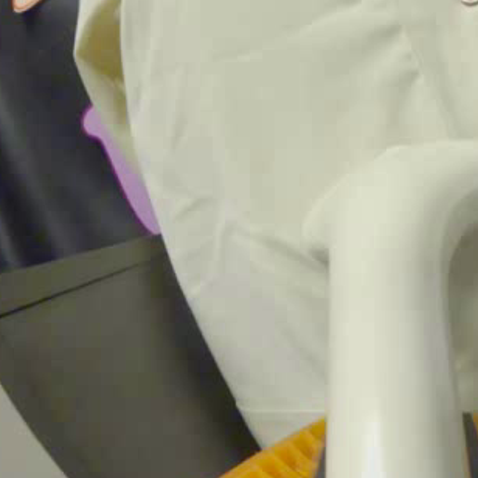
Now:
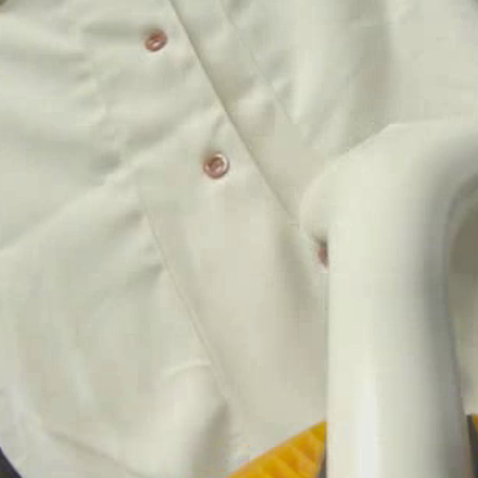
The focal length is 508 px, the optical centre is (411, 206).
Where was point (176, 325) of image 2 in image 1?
[426, 125]
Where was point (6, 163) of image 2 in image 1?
out of view
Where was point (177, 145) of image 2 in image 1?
out of view
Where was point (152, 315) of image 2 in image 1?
[404, 115]
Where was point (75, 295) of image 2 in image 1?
[322, 93]
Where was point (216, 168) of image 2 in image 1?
out of view
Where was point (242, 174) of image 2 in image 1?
out of view
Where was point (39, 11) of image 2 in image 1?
out of view
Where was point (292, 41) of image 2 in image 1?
out of view
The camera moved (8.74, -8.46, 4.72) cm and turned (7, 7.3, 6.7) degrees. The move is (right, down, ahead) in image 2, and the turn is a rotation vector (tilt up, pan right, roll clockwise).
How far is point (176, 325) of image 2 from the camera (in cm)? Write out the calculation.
Same point in image 1: (426, 125)
Lens distortion: too large to triangulate
Depth by eye ≈ 23.1 cm
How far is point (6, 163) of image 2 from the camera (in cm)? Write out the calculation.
Same point in image 1: out of view, so can't triangulate
Depth by eye ≈ 23.3 cm
